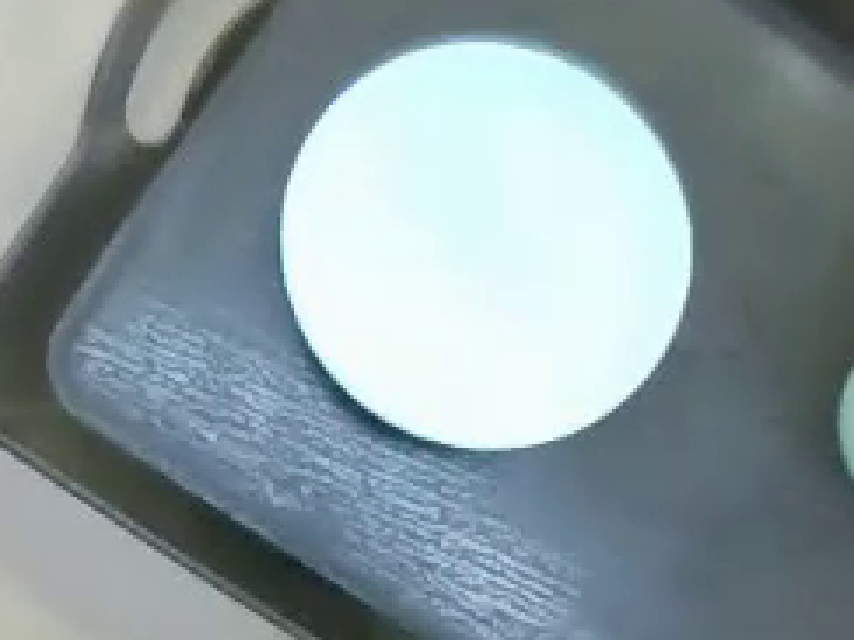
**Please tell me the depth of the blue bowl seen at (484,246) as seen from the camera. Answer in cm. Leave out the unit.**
33.8

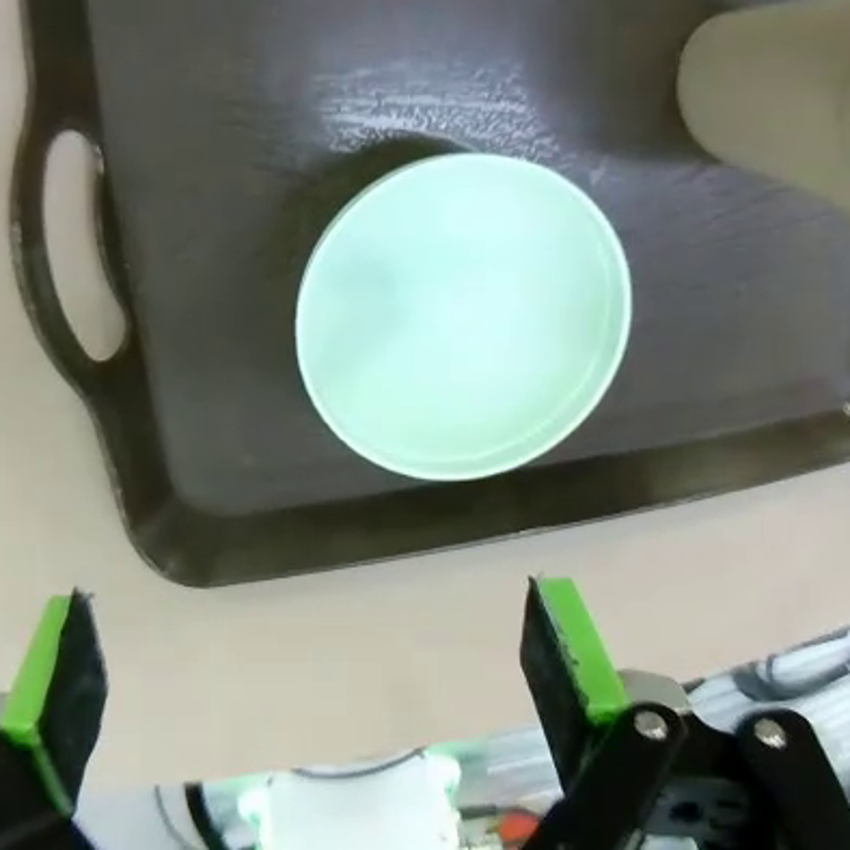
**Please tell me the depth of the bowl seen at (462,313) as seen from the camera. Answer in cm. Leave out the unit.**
28.0

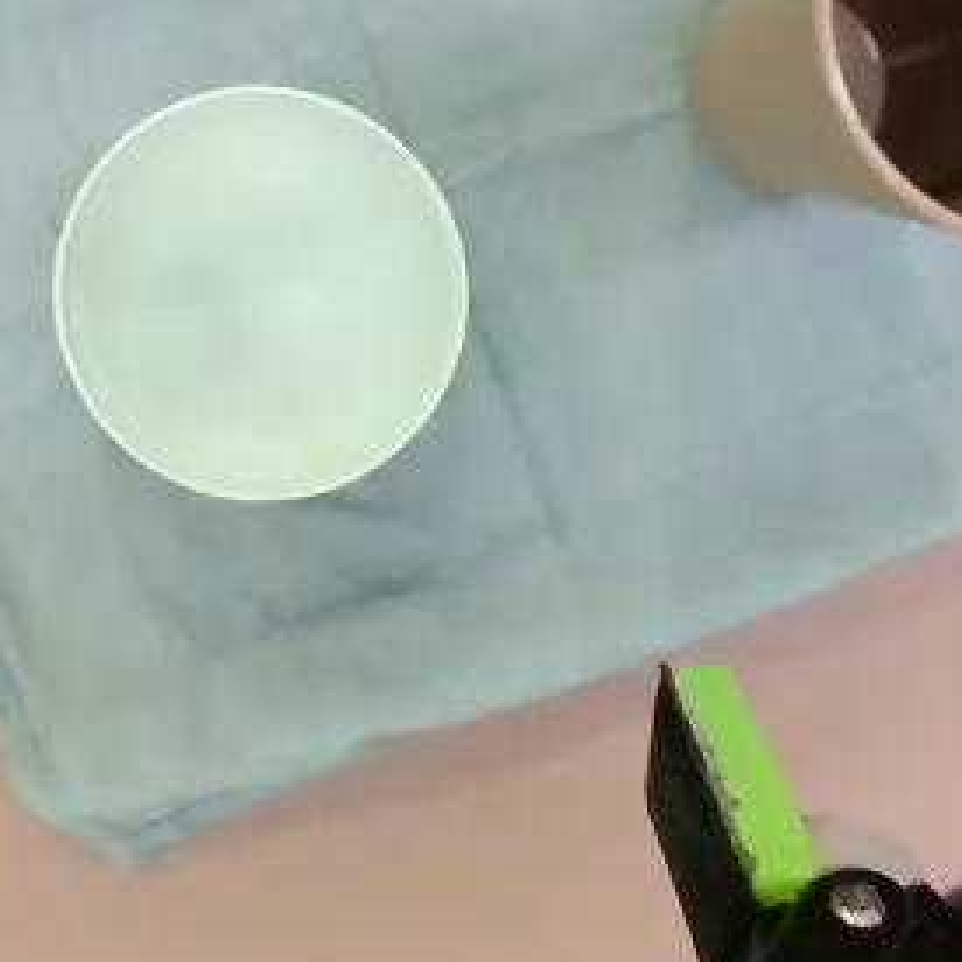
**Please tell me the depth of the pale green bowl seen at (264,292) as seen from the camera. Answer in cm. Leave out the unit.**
39.3

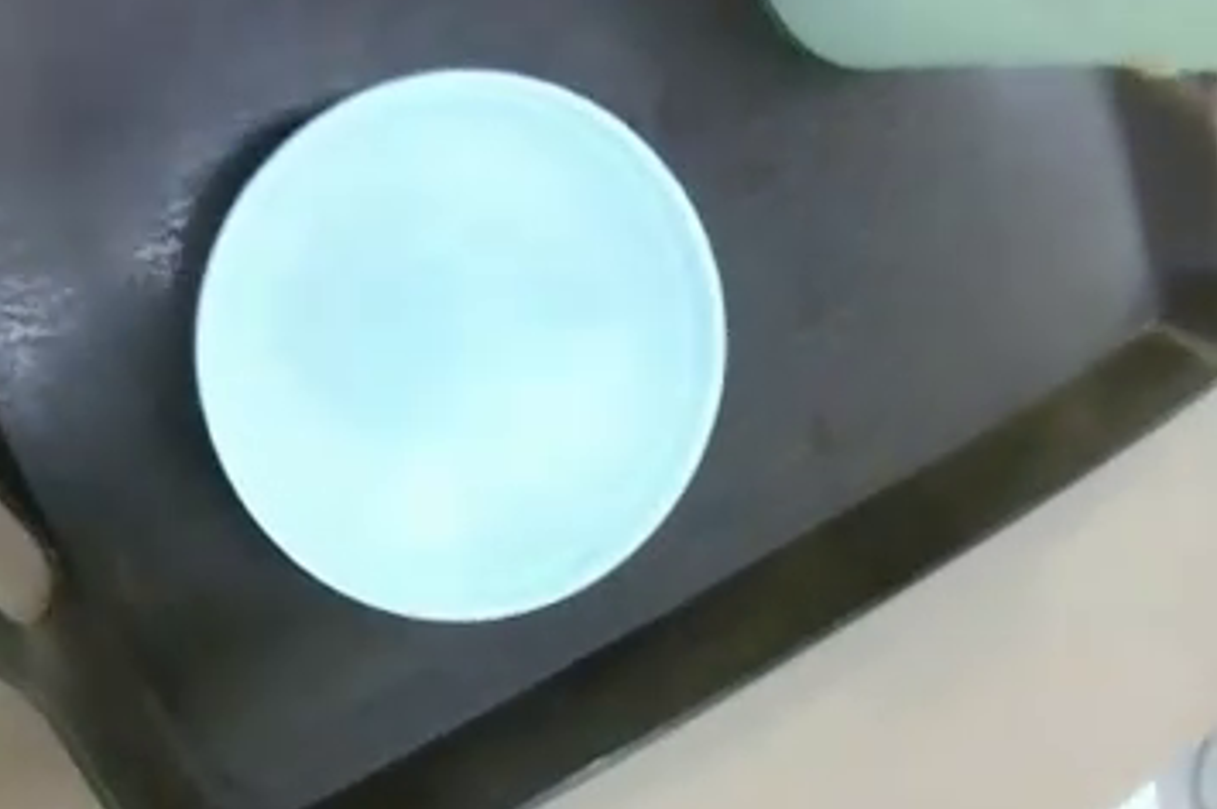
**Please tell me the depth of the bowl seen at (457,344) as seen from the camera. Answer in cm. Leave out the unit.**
24.9

